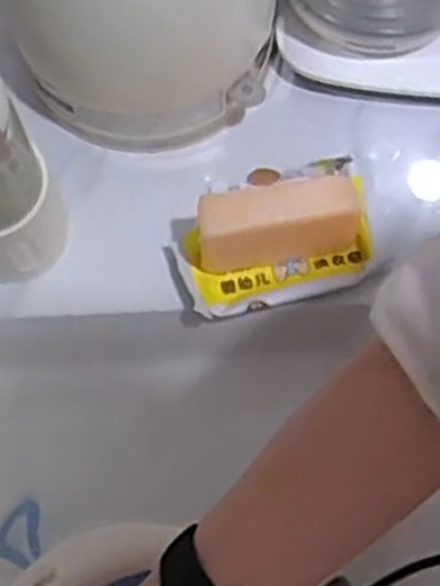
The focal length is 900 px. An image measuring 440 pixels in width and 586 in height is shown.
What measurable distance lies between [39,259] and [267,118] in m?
0.219

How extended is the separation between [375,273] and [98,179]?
0.223 metres

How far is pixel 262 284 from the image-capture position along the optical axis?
2.043ft

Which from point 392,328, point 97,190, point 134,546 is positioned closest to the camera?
point 392,328

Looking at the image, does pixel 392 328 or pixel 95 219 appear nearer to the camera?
pixel 392 328

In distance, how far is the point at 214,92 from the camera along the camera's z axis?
0.634 meters

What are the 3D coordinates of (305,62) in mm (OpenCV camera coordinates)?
(63, -171, 661)

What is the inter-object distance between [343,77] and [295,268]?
150 mm

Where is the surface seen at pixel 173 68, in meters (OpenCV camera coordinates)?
(-0.031, -0.153, 0.603)

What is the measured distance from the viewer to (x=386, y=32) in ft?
2.060

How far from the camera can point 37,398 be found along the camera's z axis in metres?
0.663

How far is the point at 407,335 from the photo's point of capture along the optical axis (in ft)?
1.233

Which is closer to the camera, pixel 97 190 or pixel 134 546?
pixel 134 546

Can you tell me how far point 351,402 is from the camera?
414 millimetres

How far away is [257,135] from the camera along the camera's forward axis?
713 mm

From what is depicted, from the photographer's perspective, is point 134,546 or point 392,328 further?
point 134,546

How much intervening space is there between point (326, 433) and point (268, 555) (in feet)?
0.223

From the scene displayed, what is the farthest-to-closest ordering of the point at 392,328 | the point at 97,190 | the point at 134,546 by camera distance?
1. the point at 97,190
2. the point at 134,546
3. the point at 392,328

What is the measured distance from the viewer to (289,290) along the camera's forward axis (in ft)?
1.981

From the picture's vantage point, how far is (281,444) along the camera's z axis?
427 millimetres

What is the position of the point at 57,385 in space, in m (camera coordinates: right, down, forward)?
(-0.120, 0.068, 0.663)

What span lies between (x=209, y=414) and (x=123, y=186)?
0.187 m

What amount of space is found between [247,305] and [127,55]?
185 mm
